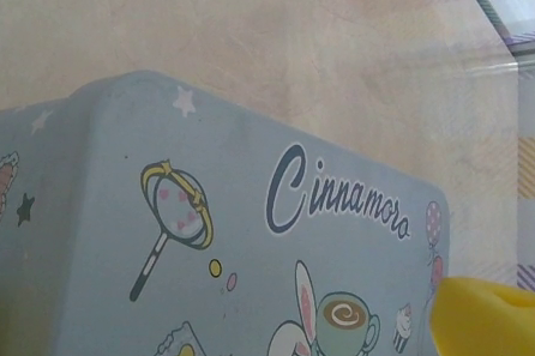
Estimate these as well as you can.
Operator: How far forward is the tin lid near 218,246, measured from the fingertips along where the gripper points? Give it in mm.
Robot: 9 millimeters ahead.
